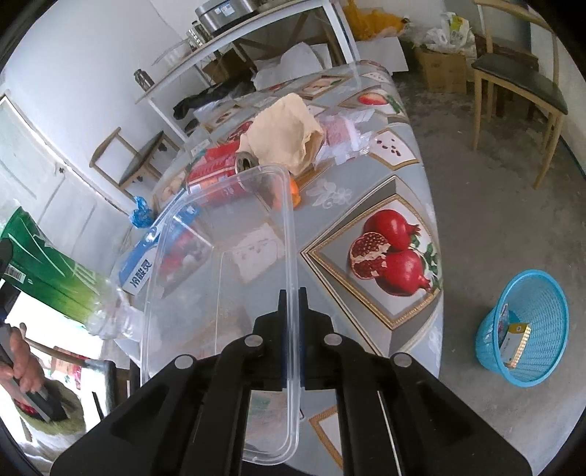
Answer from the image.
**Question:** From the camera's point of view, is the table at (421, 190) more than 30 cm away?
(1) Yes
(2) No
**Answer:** 2

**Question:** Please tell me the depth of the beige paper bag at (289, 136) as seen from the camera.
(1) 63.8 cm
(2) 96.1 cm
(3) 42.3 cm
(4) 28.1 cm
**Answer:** 4

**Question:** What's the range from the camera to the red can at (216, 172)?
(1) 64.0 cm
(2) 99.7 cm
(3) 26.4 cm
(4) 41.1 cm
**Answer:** 3

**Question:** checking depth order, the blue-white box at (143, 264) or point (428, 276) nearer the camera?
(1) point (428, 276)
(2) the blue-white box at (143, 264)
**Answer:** 1

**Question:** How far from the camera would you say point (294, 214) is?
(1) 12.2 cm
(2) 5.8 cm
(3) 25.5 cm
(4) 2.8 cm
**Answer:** 3

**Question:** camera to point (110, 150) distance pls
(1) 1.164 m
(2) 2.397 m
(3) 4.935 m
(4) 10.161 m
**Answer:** 1

